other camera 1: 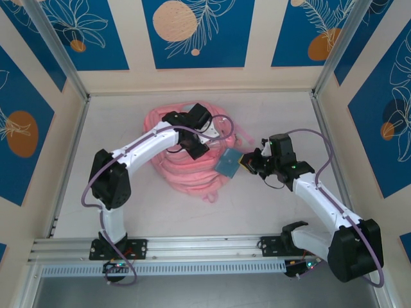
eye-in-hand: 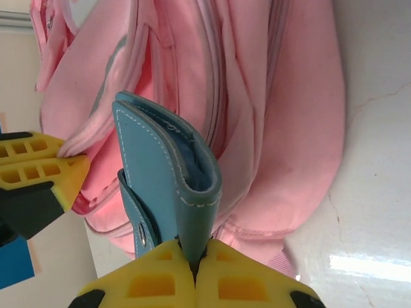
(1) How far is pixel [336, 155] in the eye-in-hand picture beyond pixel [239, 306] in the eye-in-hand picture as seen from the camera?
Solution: 12.5 cm
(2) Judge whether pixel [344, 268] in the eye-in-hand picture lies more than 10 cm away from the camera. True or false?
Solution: true
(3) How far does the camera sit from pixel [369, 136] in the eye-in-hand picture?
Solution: 17.9 cm
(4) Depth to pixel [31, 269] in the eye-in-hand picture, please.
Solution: 68.0 cm
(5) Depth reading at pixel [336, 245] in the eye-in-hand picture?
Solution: 20.7 cm
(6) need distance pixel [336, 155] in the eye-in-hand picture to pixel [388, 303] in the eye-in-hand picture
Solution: 9.9 cm
